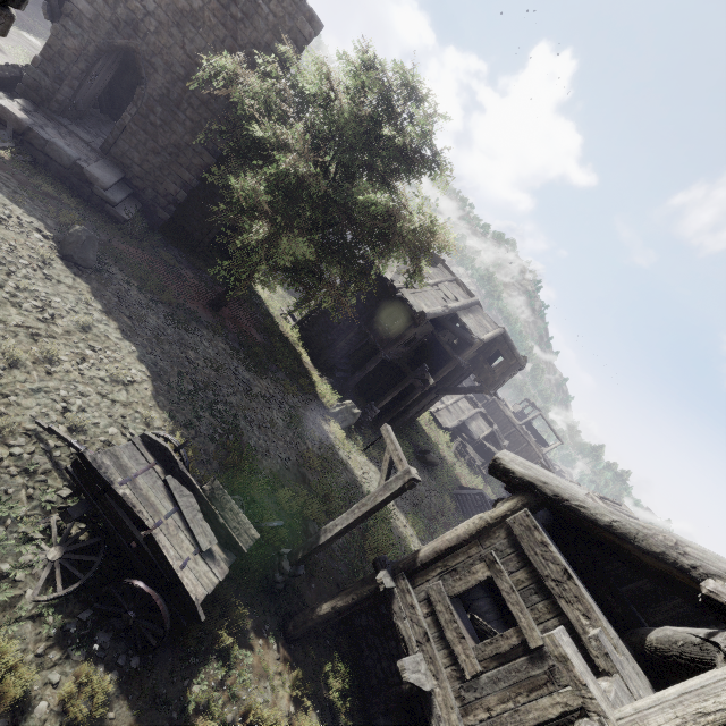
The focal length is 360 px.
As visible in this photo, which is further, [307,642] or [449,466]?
[449,466]

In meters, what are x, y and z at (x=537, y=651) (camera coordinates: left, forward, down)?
(-2.58, 5.38, 4.28)

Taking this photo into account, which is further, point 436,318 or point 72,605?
point 436,318

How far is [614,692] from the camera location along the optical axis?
11.6 feet

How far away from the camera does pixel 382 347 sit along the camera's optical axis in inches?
803

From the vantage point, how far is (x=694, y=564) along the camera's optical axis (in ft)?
15.4

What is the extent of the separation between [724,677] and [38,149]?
19.7m

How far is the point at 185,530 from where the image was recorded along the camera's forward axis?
6523 mm

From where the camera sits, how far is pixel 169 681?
552cm

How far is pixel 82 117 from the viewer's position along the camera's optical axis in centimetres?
1516

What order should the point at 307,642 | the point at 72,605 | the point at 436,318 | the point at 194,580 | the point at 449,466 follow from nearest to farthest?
1. the point at 72,605
2. the point at 194,580
3. the point at 307,642
4. the point at 436,318
5. the point at 449,466

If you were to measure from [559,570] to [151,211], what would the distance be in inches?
764

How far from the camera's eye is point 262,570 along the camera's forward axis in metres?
7.88

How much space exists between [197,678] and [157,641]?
0.93 m

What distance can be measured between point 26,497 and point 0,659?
7.12ft

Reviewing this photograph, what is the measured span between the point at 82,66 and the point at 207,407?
1361 centimetres

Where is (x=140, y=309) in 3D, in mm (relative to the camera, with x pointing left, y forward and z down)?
(6990, 11383, -1690)

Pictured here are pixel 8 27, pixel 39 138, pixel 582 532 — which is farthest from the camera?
pixel 39 138

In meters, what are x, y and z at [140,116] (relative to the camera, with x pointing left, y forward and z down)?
(8.86, 14.42, -9.80)

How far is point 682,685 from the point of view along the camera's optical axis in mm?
2941

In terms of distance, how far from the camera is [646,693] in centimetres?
439

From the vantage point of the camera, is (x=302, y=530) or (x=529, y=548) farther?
(x=302, y=530)

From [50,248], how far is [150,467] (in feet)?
25.1
